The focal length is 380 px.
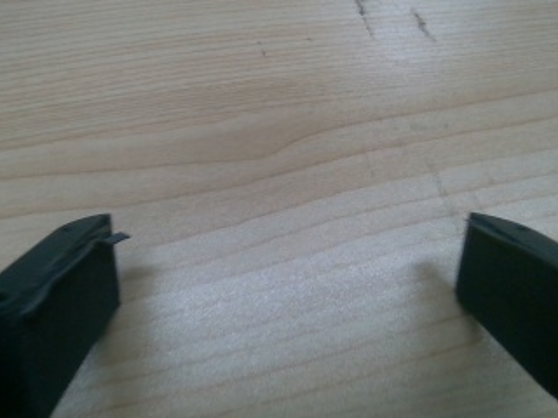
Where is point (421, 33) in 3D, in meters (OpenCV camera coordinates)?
(0.053, -0.066, 0.146)

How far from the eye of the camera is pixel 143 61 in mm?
135

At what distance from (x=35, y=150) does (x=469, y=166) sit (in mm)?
137

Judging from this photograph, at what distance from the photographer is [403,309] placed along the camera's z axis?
10.0cm

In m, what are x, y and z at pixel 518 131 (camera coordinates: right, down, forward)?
(0.076, -0.025, 0.127)

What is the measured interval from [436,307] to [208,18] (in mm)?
129

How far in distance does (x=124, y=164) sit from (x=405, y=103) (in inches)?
3.72

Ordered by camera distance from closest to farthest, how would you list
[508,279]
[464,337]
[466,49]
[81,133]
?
[508,279], [464,337], [81,133], [466,49]

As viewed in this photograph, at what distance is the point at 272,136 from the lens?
0.122 metres

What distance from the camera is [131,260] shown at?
0.103 m

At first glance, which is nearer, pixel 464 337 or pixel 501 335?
pixel 501 335

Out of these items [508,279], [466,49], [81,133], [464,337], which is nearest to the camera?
[508,279]

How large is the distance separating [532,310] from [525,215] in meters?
0.054

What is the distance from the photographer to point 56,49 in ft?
0.447

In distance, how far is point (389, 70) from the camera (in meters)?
0.137

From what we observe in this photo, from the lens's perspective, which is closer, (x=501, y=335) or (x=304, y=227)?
(x=501, y=335)

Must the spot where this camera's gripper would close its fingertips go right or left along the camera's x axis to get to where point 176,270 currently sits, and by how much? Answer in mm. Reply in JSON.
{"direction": "left", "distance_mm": 28}

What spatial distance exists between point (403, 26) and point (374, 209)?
3.15 inches

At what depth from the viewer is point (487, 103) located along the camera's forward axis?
132mm

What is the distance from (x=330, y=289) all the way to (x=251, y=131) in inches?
2.20

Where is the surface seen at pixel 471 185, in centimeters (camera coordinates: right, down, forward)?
(5.7, -0.7, 11.8)

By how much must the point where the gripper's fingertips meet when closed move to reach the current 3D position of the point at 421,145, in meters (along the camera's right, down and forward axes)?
(0.044, -0.028, 0.009)

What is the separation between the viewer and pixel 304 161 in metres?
0.119

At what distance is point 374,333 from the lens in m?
0.097

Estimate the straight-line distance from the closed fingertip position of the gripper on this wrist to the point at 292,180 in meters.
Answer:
0.017

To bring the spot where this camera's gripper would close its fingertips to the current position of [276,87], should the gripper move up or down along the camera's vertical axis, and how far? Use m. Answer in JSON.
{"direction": "up", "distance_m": 0.050}

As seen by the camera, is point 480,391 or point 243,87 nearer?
point 480,391
